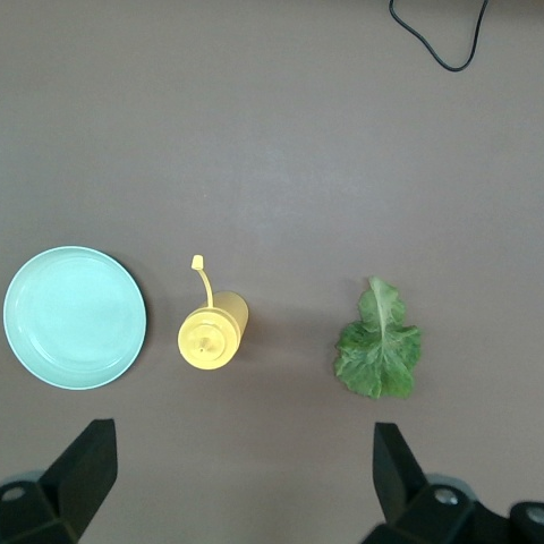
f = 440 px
To drag a cursor across this photo from the yellow squeeze bottle seen at (211, 333) to the green lettuce leaf, which way would you move the mouse, right or left? Right
If the yellow squeeze bottle seen at (211, 333) were pushed toward the right edge of the photo, would it get horizontally farther from the green lettuce leaf? No
Turn this picture through a full turn: is the mint green plate seen at (75, 317) then on the left or right of it? Left
In a per-half count of items, which half's total, left or right, does the mint green plate seen at (75, 317) not add to? Right
